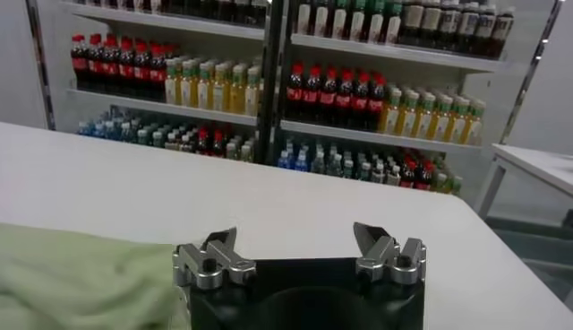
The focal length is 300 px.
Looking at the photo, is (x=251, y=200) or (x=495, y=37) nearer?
(x=251, y=200)

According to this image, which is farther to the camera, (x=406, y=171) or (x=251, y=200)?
(x=406, y=171)

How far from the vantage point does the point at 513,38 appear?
117.3 cm

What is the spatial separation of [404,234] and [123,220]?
40.9 cm

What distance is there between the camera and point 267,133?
4.211ft

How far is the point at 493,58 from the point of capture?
1.219 m

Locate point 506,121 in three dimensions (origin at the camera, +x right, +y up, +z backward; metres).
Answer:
(0.856, 0.186, -1.164)

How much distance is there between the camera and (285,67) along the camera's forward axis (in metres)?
1.251

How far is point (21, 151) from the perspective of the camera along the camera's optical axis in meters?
0.544

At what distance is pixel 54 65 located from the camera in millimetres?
1325

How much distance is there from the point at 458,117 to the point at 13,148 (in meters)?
1.441

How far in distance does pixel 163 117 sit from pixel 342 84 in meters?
0.974

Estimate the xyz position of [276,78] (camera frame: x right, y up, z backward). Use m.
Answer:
(-0.055, 0.360, -1.189)

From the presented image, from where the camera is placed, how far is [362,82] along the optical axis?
1.269m

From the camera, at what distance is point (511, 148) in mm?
1118

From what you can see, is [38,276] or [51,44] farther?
[51,44]

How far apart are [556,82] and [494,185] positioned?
1118mm

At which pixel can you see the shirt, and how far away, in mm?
(81, 279), 303 mm
